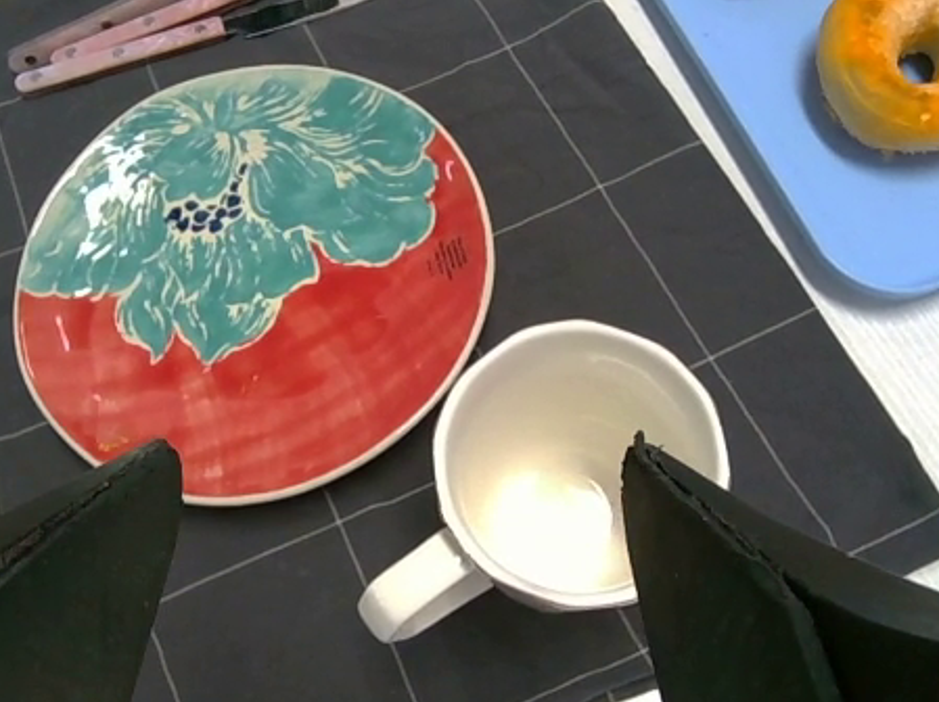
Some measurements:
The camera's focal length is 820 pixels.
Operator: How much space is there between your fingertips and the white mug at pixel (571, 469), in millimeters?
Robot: 180 millimeters.
